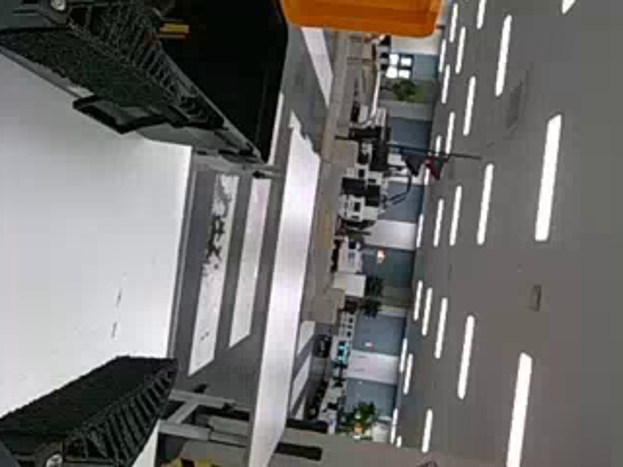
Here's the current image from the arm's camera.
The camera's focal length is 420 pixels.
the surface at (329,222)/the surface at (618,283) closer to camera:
the surface at (618,283)
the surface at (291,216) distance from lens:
5 feet
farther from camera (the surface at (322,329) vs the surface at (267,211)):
the surface at (322,329)
